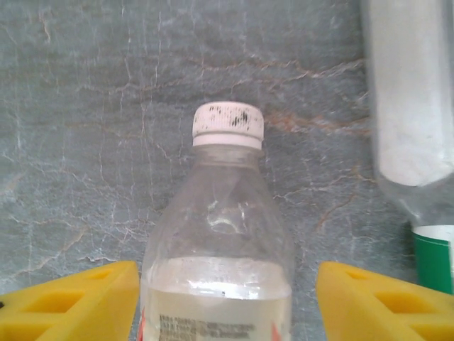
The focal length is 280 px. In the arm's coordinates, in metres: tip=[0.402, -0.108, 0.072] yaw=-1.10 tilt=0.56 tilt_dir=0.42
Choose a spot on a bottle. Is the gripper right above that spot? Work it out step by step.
Bottle: pixel (408, 32)
Where the gripper would land: (225, 246)
Error right in the image ~ 0.110 m
Error up in the image ~ 0.121 m
Image right, in the arm's axes = (cos(yaw), sin(yaw)) = (cos(-1.10), sin(-1.10)) = (0.454, -0.891)
Image up, in the arm's axes = (-sin(yaw), cos(yaw)) = (0.891, 0.454)
Move = error right * image right + error up * image up = 0.110 * (0.454, -0.891) + 0.121 * (0.891, 0.454) = (0.158, -0.043) m
New position = tip + move = (0.402, -0.108) + (0.158, -0.043) = (0.560, -0.151) m
Length of the move = sqrt(0.158**2 + (-0.043)**2) = 0.164 m
Lined up (within 0.02 m)? 0.164 >= 0.02, so no
